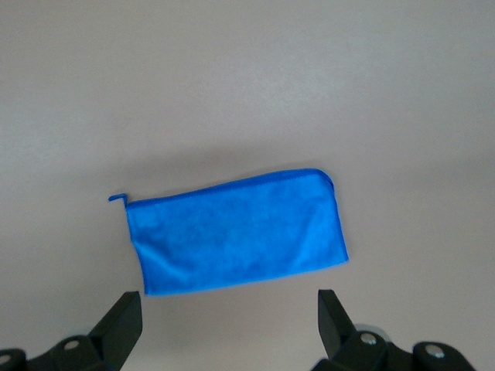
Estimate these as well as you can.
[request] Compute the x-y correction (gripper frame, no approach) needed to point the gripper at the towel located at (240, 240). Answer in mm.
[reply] 1 millimetre right, then 46 millimetres down.
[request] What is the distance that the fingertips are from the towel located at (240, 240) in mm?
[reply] About 258 millimetres.
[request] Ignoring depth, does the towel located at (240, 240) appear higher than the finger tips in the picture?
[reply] Yes.
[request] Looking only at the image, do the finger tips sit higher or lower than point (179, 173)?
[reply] The finger tips are lower in the image.
